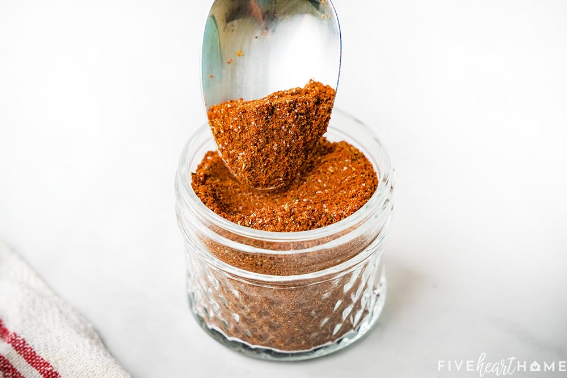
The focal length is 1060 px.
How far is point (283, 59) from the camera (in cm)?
35.8
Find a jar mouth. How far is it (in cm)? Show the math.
Pixel: (334, 135)
Edges: (177, 191), (393, 171)
Apparent size = √((393 - 177)² + (191 - 171)²) = 217 px
True size ≈ 7.2 cm
Depth = focal length · true size / apparent size = 1060 · 7.2 / 217 = 35.2 cm
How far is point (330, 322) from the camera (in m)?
0.352
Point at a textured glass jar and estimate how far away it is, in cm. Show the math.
Pixel: (301, 262)
Edges: (189, 289), (384, 238)
Apparent size = √((384 - 189)² + (289 - 238)²) = 202 px
True size ≈ 6.6 cm
Depth = focal length · true size / apparent size = 1060 · 6.6 / 202 = 34.6 cm
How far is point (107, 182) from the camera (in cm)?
42.8
